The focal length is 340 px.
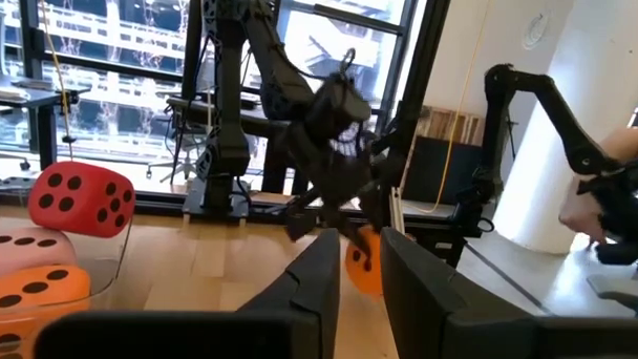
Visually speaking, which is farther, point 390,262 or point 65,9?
point 65,9

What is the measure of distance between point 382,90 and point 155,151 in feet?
7.73

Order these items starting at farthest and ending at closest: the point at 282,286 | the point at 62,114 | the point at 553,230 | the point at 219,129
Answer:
1. the point at 553,230
2. the point at 62,114
3. the point at 219,129
4. the point at 282,286

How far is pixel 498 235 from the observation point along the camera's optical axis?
3455 millimetres

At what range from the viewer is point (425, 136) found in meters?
3.34

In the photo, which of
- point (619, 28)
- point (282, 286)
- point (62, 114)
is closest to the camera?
point (282, 286)

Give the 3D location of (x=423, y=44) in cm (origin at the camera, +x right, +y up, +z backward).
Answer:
(19.6, 25.3, -63.6)

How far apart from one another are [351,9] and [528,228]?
2.74m

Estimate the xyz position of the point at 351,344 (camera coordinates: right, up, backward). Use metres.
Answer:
(0.043, -0.223, -0.453)

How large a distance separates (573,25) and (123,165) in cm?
413.6

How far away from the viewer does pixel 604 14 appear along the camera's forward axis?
2.69 m

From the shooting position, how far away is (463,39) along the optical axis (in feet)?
9.75

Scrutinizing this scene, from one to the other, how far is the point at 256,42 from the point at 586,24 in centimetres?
342.2

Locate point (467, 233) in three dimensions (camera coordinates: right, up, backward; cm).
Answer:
(37.2, -13.6, -84.2)

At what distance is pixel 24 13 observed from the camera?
251.7cm

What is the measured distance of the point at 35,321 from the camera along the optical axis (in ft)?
0.97

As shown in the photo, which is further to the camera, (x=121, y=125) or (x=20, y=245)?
(x=121, y=125)

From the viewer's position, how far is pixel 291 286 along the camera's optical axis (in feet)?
0.23

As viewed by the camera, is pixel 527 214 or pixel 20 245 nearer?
pixel 20 245

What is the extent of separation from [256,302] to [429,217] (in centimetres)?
83.6

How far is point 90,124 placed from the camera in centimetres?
294.7

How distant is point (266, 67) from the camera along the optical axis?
1.797 ft

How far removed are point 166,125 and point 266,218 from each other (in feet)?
9.11
